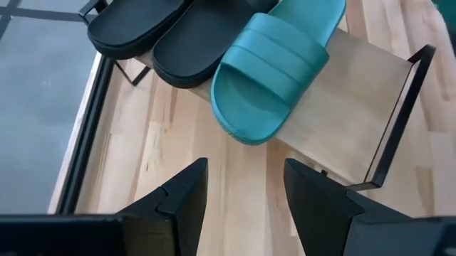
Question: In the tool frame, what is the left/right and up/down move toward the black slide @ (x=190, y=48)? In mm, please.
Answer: left: 59 millimetres and up: 53 millimetres

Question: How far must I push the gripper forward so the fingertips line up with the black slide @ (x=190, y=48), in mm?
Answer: roughly 203 millimetres

